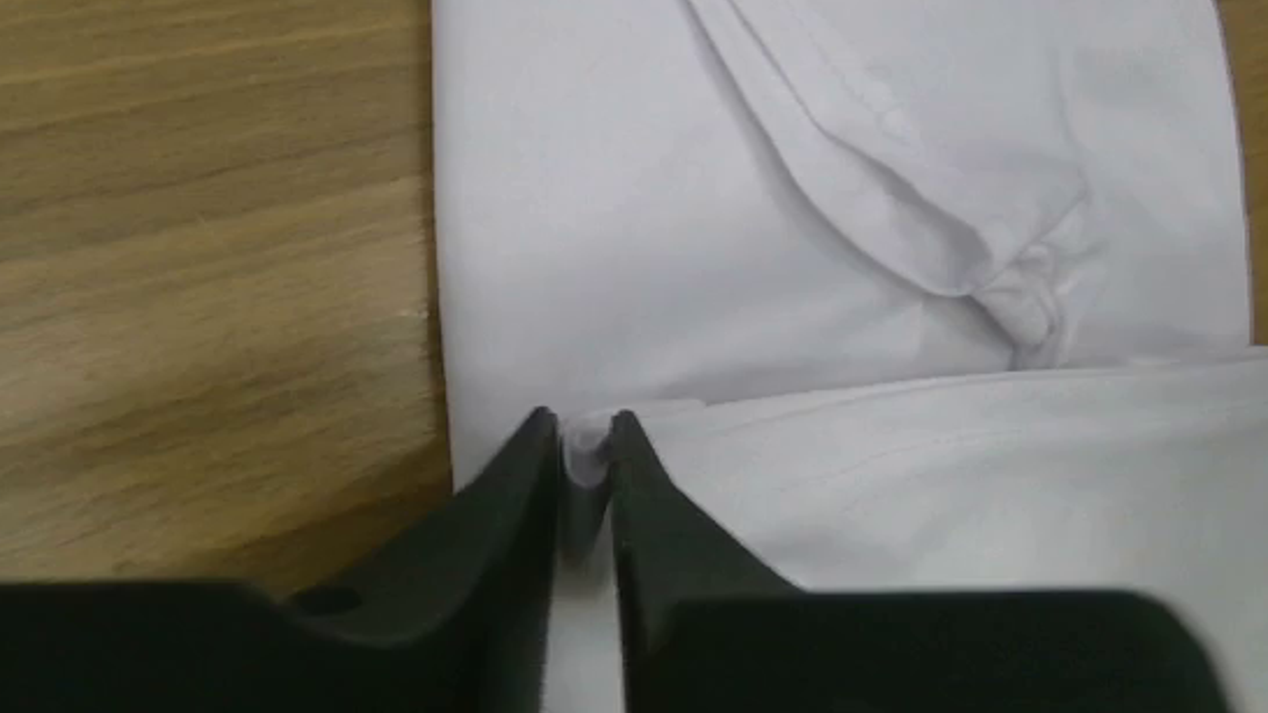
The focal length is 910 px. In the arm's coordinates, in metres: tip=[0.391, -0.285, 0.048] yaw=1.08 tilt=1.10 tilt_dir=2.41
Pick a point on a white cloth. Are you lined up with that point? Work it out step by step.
White cloth: pixel (832, 73)
Spot straight below the gripper: (531, 437)
Error right in the image ≈ 0.068 m
Error up in the image ≈ 0.081 m
Image right, in the arm's axes = (cos(yaw), sin(yaw)) = (cos(1.08), sin(1.08)) = (0.471, 0.882)
Image up, in the arm's axes = (-sin(yaw), cos(yaw)) = (-0.882, 0.471)
Move = error right · image right + error up · image up = 0.068 · (0.471, 0.882) + 0.081 · (-0.882, 0.471) = (-0.039, 0.098) m
Goal = tip + move = (0.391, -0.285) + (-0.039, 0.098) = (0.352, -0.187) m
Distance to move = √((-0.039)² + 0.098²) = 0.105 m
Lined up (within 0.02 m)? 0.105 ≥ 0.02, so no
